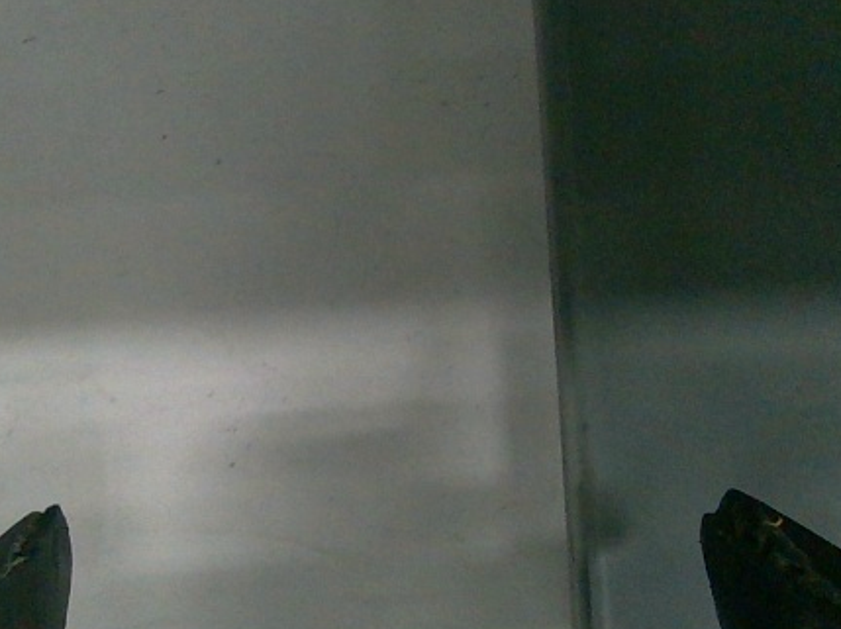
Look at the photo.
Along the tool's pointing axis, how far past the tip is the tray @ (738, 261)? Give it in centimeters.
3.4
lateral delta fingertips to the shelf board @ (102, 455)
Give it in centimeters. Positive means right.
-4.0
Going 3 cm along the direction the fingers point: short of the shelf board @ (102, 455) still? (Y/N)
N
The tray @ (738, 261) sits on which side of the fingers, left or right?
right
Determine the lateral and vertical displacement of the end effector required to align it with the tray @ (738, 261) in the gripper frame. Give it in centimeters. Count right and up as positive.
(5.5, 2.2)
